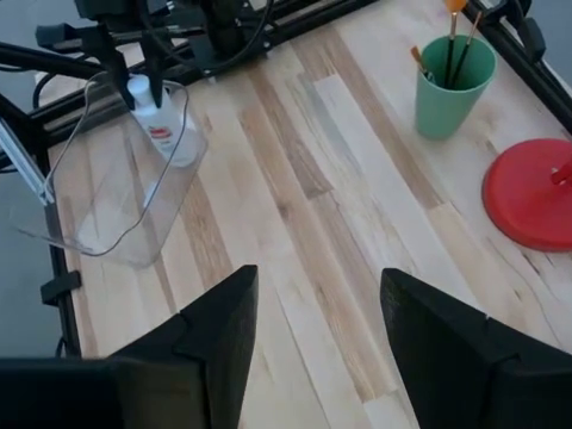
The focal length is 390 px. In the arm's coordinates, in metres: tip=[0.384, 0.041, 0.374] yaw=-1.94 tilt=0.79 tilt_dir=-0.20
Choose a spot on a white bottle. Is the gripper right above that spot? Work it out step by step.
White bottle: at (159, 119)
Where the gripper would land: (352, 362)
Gap right in the image ≈ -0.224 m
Gap up in the image ≈ 0.287 m
Image right, in the arm's axes = (cos(yaw), sin(yaw)) = (cos(-1.94), sin(-1.94)) = (-0.361, -0.933)
Image up, in the arm's axes = (-sin(yaw), cos(yaw)) = (0.933, -0.361)
Move = gap right * image right + gap up * image up = -0.224 * (-0.361, -0.933) + 0.287 * (0.933, -0.361) = (0.349, 0.105) m
Target = tip + move = (0.384, 0.041) + (0.349, 0.105) = (0.733, 0.146) m
Length of the move = sqrt(0.349^2 + 0.105^2) = 0.364 m
Lined up (within 0.02 m)? 0.364 >= 0.02, so no
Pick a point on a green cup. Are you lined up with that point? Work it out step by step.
Green cup: at (442, 105)
Where the gripper would land: (352, 362)
Gap right in the image ≈ 0.129 m
Gap up in the image ≈ 0.282 m
Image right, in the arm's axes = (cos(yaw), sin(yaw)) = (cos(-1.94), sin(-1.94)) = (-0.361, -0.933)
Image up, in the arm's axes = (-sin(yaw), cos(yaw)) = (0.933, -0.361)
Move = gap right * image right + gap up * image up = 0.129 * (-0.361, -0.933) + 0.282 * (0.933, -0.361) = (0.217, -0.222) m
Target = tip + move = (0.384, 0.041) + (0.217, -0.222) = (0.601, -0.181) m
Length of the move = sqrt(0.217^2 + (-0.222)^2) = 0.310 m
Lined up (within 0.02 m)? 0.310 >= 0.02, so no
